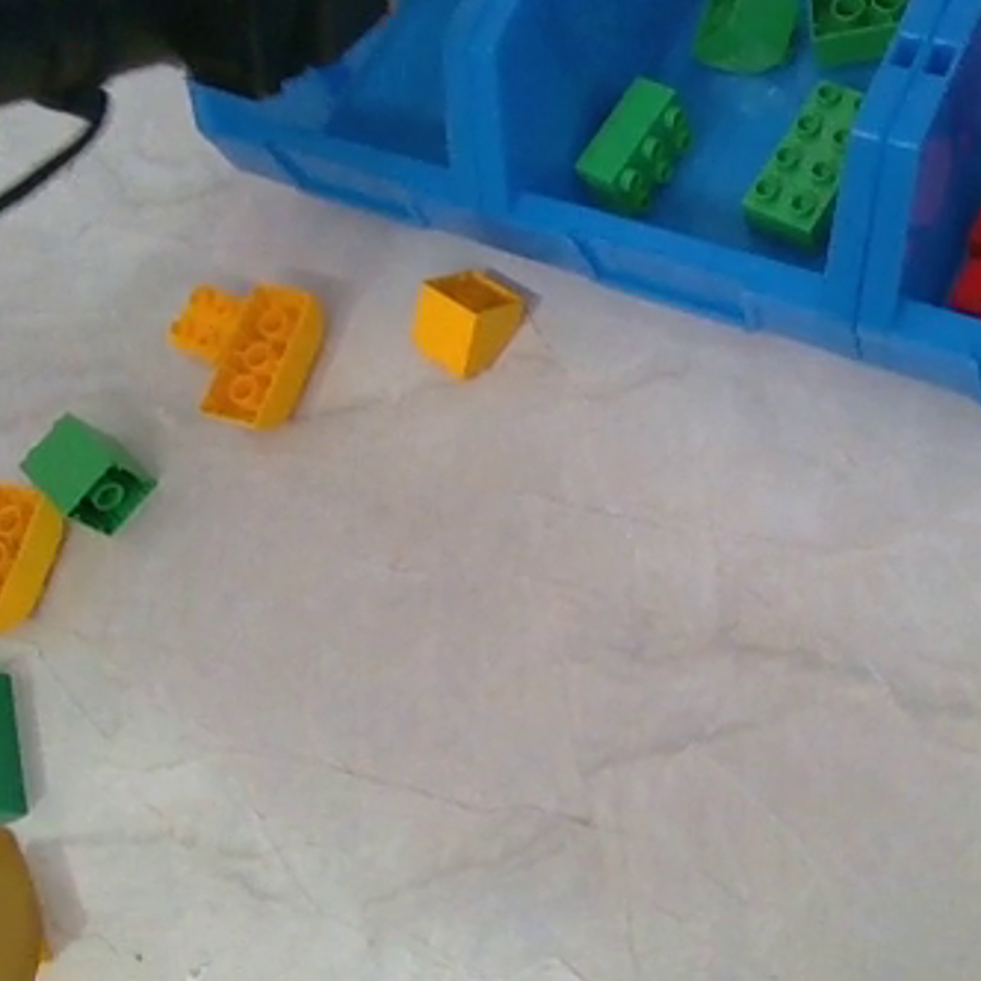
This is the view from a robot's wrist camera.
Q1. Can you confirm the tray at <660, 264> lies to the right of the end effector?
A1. yes

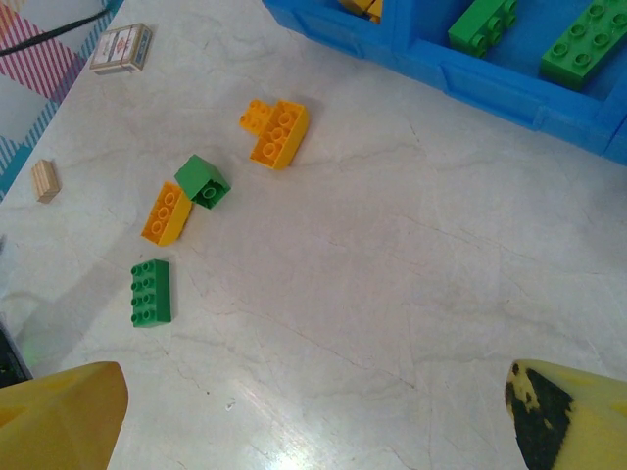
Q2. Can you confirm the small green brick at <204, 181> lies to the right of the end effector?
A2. no

